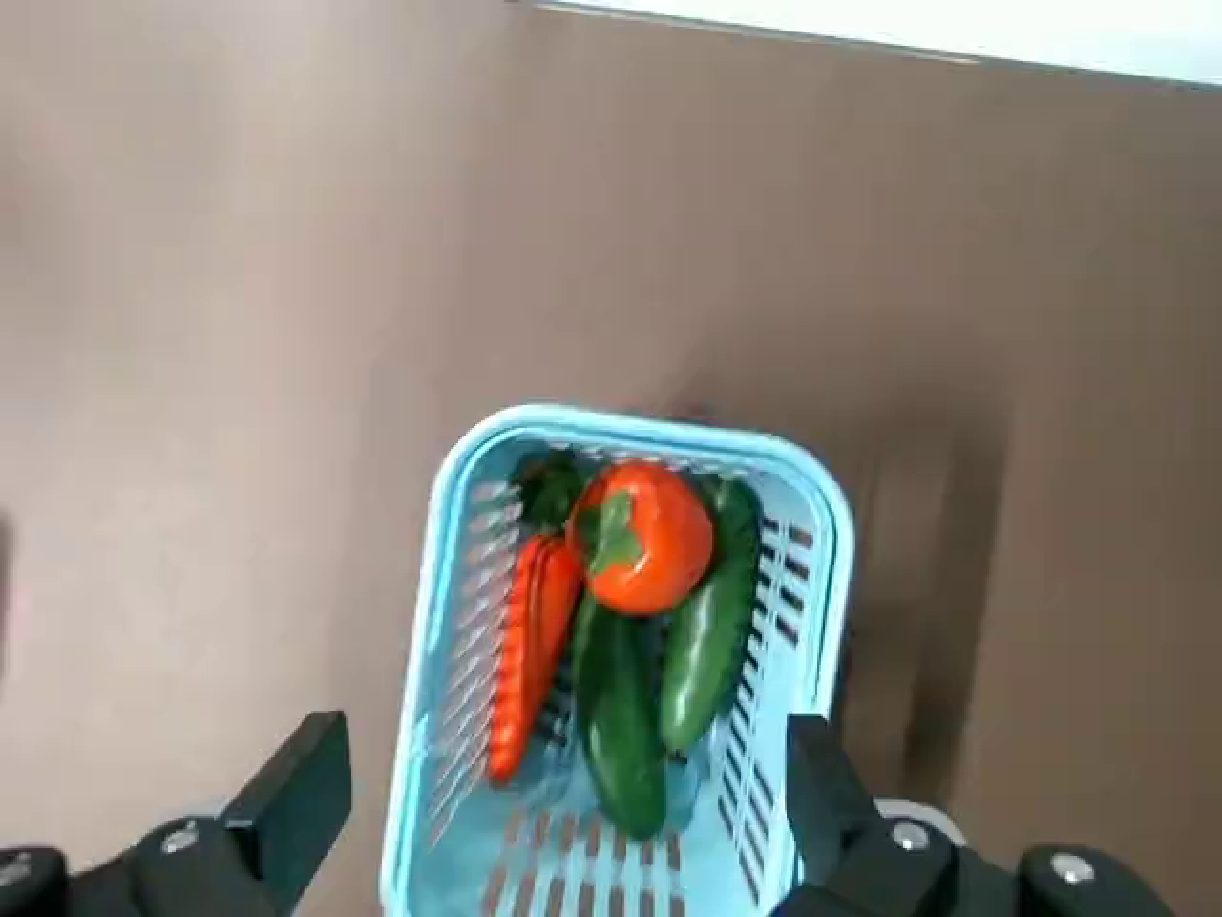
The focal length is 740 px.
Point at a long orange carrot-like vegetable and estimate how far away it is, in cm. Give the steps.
Position in the image: (526, 650)
Edges: (491, 777), (560, 535)
Size in pixels = √((560 − 491)² + (777 − 535)²) = 252 px
Actual size ≈ 16.8 cm
Distance = focal length × actual size ÷ size in pixels = 740 × 16.8 ÷ 252 = 49.3 cm
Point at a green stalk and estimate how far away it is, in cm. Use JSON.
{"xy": [611, 533], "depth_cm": 42.5}
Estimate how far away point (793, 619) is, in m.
0.384
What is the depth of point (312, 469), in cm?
50.2
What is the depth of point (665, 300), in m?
0.493
